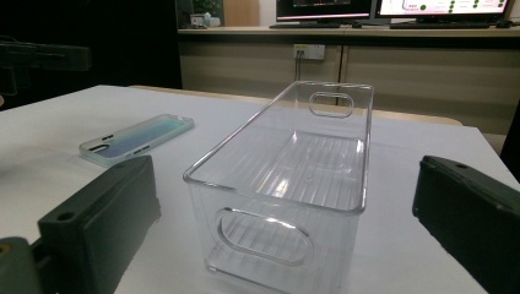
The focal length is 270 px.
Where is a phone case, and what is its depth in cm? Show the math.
Position in the image: (122, 145)
Endpoints: (85, 158), (192, 120)
Size in pixels = √((192 − 85)² + (158 − 120)²) = 114 px
Physical size ≈ 15.4 cm
Depth = focal length × physical size ÷ size in pixels = 270 × 15.4 ÷ 114 = 36.5 cm
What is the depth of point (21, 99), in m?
0.839
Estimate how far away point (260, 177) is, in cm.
27.1
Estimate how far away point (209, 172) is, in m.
0.176
